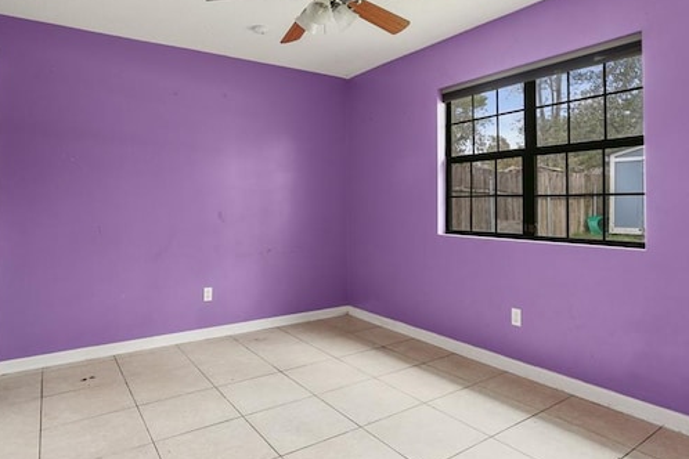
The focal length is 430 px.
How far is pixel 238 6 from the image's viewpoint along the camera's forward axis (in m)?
2.90

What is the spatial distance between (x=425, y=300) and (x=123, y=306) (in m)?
2.50

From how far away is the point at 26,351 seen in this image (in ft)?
10.5

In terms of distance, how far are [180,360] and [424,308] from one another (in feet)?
6.63

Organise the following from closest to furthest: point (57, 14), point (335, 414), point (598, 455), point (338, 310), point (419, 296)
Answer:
point (598, 455) < point (335, 414) < point (57, 14) < point (419, 296) < point (338, 310)

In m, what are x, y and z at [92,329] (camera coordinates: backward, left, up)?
(-3.44, 1.97, -0.78)

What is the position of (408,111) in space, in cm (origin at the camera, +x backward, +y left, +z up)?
(-390, -59, 108)

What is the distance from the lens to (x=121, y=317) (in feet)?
11.6

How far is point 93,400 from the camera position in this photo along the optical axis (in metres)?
2.72

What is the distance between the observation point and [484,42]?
3183mm

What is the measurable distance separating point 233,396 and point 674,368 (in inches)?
98.0

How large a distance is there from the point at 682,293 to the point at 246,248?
327 cm

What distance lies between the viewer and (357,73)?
14.8 ft

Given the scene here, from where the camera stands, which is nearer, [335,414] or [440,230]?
[335,414]

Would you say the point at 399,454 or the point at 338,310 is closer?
the point at 399,454

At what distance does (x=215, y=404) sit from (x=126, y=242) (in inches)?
64.4

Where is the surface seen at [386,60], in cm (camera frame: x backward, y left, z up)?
(-404, -40, 161)

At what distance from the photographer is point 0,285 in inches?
122

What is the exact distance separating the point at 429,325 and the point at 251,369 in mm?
1529

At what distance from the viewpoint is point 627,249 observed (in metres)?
2.47

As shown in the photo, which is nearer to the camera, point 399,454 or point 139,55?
point 399,454

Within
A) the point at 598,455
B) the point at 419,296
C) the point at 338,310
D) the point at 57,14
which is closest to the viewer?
the point at 598,455

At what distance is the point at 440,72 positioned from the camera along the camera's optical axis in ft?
11.6
